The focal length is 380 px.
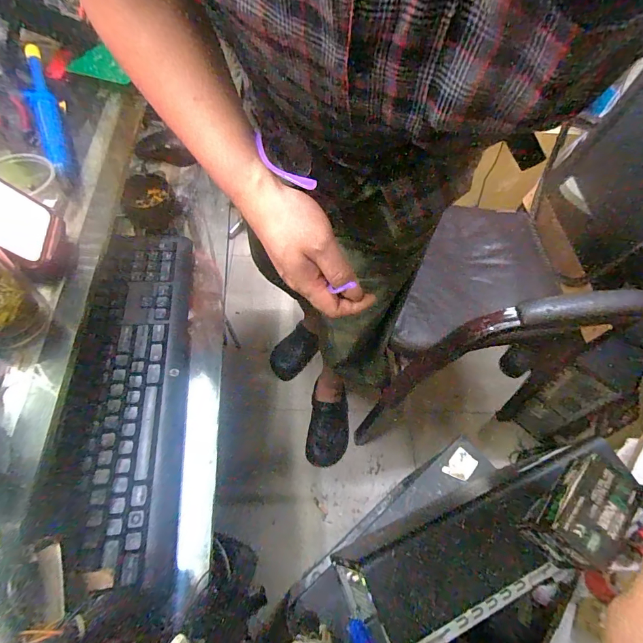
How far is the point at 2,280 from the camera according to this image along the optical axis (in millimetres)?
342

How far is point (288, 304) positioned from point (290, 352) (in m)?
0.20

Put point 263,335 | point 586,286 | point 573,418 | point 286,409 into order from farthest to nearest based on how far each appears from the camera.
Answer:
point 263,335 → point 286,409 → point 573,418 → point 586,286

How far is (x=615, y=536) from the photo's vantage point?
0.31 m

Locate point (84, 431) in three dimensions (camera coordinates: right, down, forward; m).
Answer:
(-0.260, 0.121, 0.414)

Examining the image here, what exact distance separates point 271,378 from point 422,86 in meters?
1.11

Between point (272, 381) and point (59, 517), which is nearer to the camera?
point (59, 517)

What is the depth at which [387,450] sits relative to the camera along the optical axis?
1.15 m

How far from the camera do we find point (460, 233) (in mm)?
930

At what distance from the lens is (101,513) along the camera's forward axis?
1.226 feet

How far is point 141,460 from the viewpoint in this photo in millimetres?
408

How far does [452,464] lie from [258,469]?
647 millimetres

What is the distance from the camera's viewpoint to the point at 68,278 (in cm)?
40.9

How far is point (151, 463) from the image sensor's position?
0.41m

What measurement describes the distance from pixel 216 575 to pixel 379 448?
0.55 m

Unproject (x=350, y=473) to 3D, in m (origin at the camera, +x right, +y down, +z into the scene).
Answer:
(0.085, 0.449, 1.113)

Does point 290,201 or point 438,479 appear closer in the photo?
point 290,201

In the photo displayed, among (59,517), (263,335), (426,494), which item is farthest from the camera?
(263,335)

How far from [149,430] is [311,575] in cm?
76.8

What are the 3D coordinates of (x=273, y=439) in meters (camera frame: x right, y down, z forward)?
(-0.149, 0.367, 1.173)

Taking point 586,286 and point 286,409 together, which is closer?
point 586,286

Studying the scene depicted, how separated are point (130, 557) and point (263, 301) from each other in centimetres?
108.1

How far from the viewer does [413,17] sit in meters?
0.21
